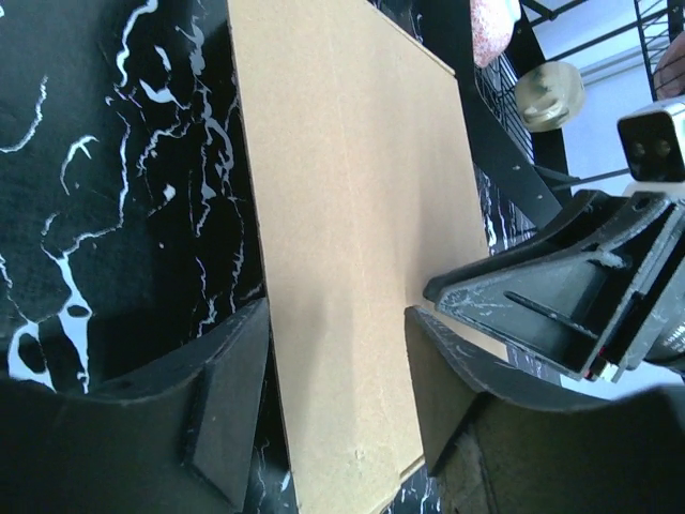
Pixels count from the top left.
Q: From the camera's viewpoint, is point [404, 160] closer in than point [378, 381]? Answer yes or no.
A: no
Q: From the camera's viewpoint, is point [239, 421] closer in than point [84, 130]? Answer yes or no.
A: yes
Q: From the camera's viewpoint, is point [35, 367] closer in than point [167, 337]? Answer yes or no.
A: yes
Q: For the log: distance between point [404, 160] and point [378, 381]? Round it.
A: approximately 13 cm
